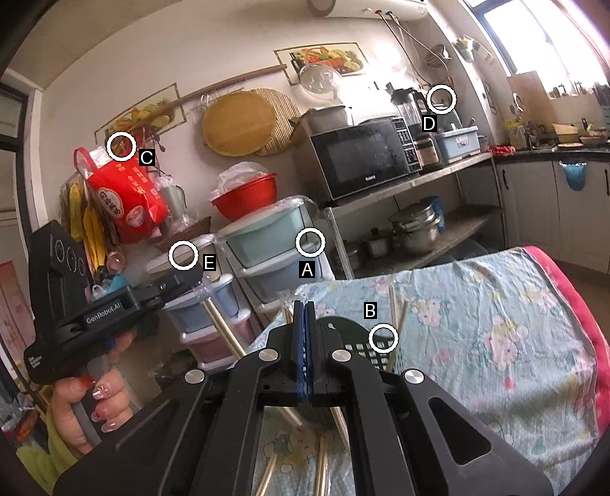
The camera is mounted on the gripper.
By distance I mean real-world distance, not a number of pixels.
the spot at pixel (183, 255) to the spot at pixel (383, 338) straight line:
75 centimeters
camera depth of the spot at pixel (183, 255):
78 centimeters
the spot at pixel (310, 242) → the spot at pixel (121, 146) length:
115 centimeters
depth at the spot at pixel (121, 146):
90 centimeters
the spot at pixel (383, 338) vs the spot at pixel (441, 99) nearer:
the spot at pixel (383, 338)
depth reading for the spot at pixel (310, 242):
89 centimeters
